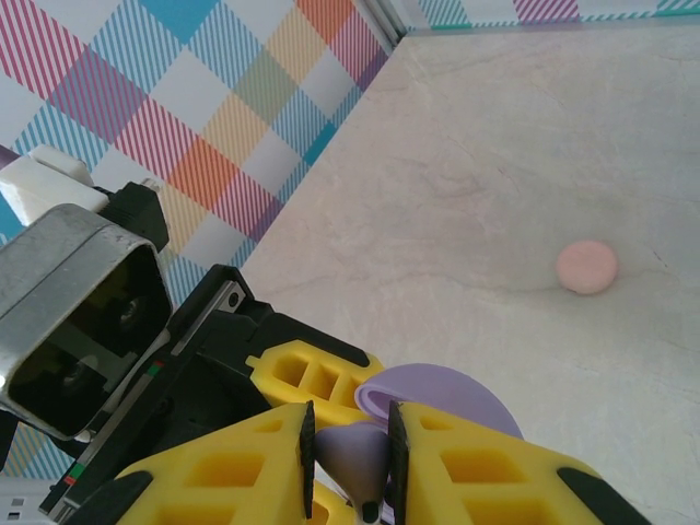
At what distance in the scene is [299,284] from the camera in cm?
61.0

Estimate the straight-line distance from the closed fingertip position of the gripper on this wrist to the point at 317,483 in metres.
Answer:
0.04

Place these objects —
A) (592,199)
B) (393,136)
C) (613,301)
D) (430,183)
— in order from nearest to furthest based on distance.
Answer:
(613,301) < (592,199) < (430,183) < (393,136)

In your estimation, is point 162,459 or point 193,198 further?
point 193,198

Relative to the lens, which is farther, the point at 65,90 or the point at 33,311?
the point at 65,90

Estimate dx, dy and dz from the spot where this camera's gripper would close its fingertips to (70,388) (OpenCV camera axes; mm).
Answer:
(-62, -7, 2)

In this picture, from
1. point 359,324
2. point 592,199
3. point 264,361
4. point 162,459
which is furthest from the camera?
point 359,324

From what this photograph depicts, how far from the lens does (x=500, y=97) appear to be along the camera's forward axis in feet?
1.80

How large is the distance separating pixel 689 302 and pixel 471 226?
8.26 inches

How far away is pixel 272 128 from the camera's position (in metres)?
0.73

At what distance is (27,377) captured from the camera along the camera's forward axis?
0.263 feet

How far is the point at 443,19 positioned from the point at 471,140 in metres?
0.29

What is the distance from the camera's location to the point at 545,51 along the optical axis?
541 mm

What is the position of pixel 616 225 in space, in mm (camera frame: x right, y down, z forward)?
(250, -35, 393)

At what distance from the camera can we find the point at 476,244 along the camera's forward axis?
18.58 inches

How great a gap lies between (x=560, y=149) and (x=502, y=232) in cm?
11.2

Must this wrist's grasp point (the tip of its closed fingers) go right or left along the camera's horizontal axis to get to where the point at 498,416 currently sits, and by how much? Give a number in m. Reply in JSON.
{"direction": "right", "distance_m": 0.038}

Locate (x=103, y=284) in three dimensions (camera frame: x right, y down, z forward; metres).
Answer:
(-0.050, 0.004, 0.089)

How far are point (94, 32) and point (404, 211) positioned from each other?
1.481ft

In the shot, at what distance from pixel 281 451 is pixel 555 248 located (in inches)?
16.23

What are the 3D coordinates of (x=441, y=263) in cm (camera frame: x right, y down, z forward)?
(10.9, -0.1, 48.7)

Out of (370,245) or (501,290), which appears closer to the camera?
(501,290)

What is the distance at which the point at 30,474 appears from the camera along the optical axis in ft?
2.17

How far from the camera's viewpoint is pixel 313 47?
28.45 inches

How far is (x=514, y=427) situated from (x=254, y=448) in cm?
7.2

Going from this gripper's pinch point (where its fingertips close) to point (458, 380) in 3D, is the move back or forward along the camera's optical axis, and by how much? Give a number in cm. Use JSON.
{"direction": "forward", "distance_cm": 2.5}

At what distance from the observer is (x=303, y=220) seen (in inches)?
26.54
